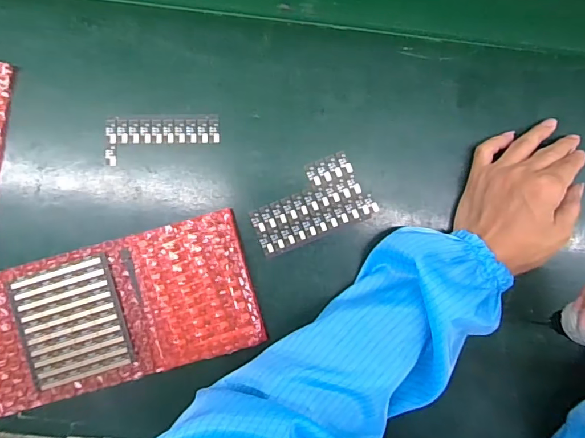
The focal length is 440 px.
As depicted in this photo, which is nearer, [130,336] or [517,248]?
[517,248]

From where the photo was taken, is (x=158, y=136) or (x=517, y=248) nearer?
(x=517, y=248)

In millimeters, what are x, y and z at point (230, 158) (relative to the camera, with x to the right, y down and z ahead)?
(-54, -54, 388)

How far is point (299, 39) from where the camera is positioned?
1.254 ft

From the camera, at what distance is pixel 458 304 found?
0.309 metres

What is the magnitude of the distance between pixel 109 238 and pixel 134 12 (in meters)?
0.203

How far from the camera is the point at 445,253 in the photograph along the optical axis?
1.080ft

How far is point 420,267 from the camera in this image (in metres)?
0.316

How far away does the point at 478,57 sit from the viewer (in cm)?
38.0

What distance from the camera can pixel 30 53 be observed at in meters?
0.392

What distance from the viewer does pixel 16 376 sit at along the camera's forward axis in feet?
1.286

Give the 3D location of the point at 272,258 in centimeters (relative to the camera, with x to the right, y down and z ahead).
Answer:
(-1.7, 3.5, 38.6)

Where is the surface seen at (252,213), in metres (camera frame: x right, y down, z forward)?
(-0.034, -0.005, 0.387)

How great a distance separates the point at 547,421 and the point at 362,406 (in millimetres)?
188

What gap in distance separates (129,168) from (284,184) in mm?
138

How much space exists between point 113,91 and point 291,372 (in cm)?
28.3

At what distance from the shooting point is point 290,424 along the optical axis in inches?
11.40

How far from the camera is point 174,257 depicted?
38.3 centimetres

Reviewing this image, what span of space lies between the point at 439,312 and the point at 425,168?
137 mm

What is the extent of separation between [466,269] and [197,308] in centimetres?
22.5

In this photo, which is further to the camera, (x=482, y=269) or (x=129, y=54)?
(x=129, y=54)
